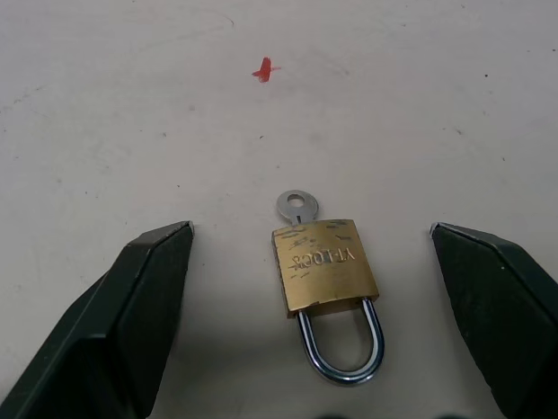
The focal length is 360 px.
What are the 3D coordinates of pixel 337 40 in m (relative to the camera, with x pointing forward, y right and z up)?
(0.156, 0.026, 0.075)

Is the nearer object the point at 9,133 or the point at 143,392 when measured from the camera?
the point at 143,392

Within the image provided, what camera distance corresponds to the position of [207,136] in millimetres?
123

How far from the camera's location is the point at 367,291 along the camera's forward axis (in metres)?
0.09

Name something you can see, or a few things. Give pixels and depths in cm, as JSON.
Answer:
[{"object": "key", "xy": [295, 207], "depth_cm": 10.7}, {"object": "brass padlock", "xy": [325, 270], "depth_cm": 8.9}]

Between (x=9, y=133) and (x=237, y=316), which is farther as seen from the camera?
(x=9, y=133)

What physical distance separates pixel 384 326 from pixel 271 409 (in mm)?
34

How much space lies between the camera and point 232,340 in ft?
0.29

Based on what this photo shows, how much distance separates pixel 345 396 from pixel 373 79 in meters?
0.12

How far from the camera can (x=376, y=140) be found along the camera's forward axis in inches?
4.93

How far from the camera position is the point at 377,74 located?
0.475 ft

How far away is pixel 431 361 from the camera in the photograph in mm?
86

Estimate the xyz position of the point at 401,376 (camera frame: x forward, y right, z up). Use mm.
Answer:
(83, 29, -40)

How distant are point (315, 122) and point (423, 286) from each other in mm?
67

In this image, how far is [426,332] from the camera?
0.294 ft

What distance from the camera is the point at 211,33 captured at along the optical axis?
0.15 meters
